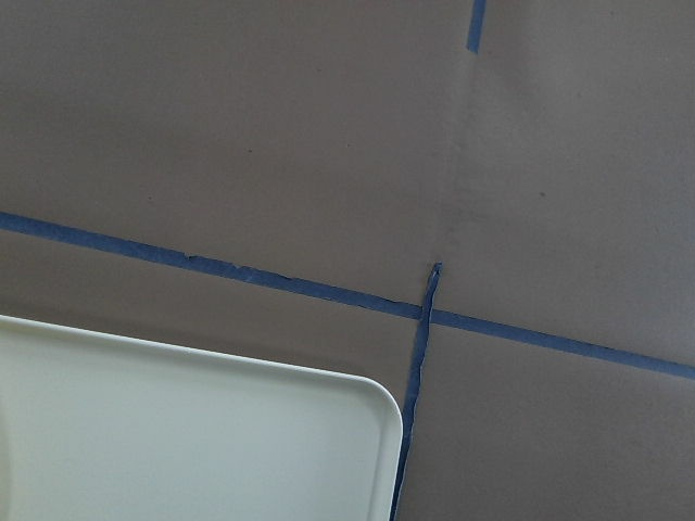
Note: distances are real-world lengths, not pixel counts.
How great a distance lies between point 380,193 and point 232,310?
0.429 ft

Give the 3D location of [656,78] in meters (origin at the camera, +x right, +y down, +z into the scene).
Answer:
(0.265, -0.159, 0.432)

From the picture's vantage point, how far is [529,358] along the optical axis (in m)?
0.375

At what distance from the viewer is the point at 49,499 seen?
28.7 cm

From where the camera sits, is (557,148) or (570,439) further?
(557,148)

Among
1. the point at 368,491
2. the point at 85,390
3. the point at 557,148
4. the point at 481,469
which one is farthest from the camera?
the point at 557,148

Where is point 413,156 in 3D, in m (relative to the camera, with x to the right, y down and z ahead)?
(0.048, -0.078, 0.369)

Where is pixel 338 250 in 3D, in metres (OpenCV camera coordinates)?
(-0.007, -0.009, 0.348)

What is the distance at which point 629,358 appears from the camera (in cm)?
39.6

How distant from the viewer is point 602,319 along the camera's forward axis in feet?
1.292

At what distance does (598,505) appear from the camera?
376mm

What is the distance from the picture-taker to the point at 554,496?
0.368 meters

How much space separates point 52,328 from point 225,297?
0.099m

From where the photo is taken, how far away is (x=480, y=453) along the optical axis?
0.357m

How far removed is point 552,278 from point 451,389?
0.385ft

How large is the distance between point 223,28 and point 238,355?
220 millimetres

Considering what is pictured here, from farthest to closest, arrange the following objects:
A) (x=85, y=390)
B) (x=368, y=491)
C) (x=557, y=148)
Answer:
(x=557, y=148), (x=368, y=491), (x=85, y=390)

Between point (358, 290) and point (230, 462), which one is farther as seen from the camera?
point (358, 290)

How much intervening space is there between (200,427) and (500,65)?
34.1 centimetres

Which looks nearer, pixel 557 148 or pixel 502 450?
pixel 502 450

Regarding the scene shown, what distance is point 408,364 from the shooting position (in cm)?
35.1

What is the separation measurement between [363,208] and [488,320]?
0.123 m

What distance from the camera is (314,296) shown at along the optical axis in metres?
0.340
